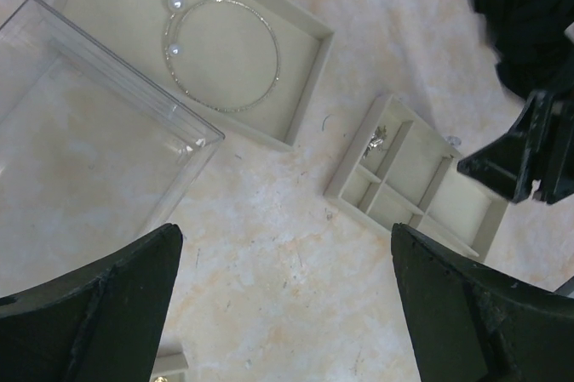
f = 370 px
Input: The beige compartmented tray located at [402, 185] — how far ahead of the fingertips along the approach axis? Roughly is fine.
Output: About 20 centimetres
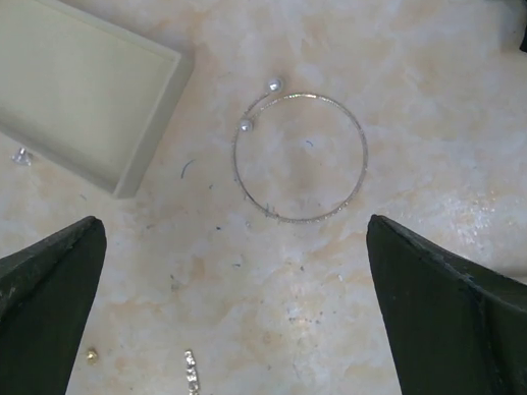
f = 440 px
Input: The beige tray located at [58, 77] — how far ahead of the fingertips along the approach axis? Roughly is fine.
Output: About 25 centimetres
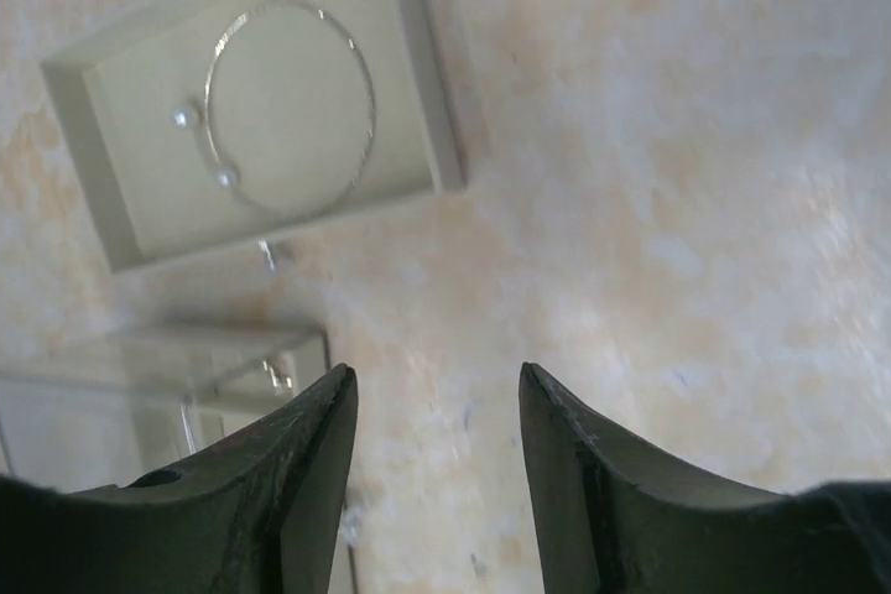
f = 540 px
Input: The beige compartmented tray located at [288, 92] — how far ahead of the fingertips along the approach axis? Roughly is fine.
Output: About 19 centimetres
